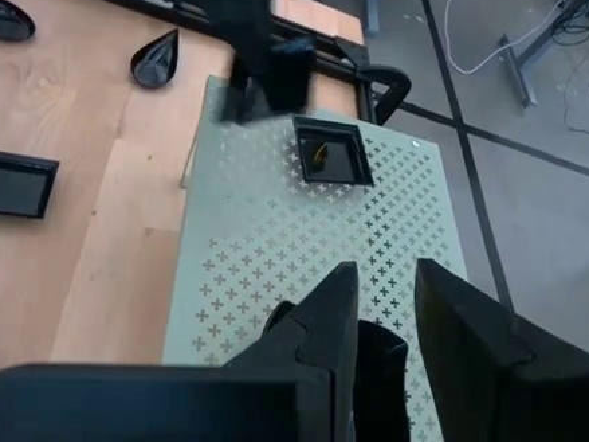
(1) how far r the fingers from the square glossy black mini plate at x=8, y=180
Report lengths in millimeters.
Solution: 407 millimetres
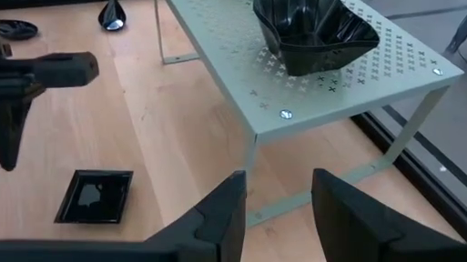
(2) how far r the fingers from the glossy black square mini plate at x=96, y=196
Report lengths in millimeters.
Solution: 276 millimetres
